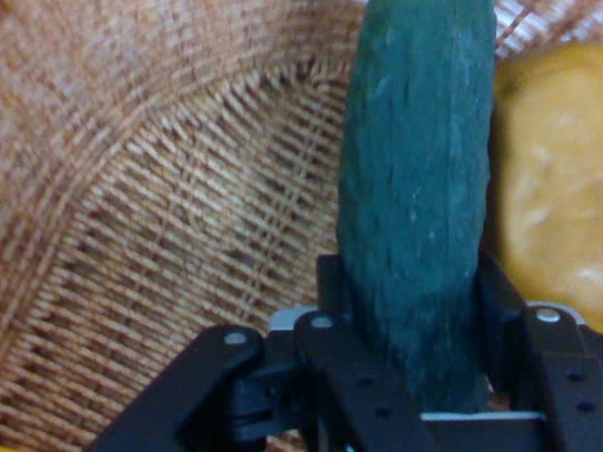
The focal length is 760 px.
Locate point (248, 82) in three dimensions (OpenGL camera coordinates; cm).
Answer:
(-1.8, 4.9, -25.5)

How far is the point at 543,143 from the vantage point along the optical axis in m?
0.212

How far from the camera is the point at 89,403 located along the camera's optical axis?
0.237 metres

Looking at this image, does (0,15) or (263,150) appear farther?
(263,150)

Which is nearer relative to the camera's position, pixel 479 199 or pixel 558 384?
pixel 558 384

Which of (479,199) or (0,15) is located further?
(0,15)

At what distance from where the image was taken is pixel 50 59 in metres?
0.220

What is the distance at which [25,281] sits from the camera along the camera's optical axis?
23.5 centimetres

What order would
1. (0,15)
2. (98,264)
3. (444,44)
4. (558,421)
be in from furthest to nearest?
(98,264), (0,15), (444,44), (558,421)

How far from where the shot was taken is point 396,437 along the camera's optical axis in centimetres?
10.3

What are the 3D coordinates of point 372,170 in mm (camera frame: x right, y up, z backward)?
(16, 12, -168)

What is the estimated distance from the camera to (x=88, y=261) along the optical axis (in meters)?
0.241

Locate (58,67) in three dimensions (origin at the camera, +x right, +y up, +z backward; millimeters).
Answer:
(-72, 47, -223)

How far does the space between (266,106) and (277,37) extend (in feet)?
0.076

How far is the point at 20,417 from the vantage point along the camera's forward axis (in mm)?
232

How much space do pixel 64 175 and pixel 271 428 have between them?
13.0 cm

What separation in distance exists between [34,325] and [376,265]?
12.3 centimetres

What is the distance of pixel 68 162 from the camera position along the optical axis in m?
0.240

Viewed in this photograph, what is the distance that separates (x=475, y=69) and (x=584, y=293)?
0.079 m

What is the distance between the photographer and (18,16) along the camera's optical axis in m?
0.201

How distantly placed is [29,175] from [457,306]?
5.50 inches

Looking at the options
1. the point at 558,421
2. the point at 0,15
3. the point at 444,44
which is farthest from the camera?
the point at 0,15

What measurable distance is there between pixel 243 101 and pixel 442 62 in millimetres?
104
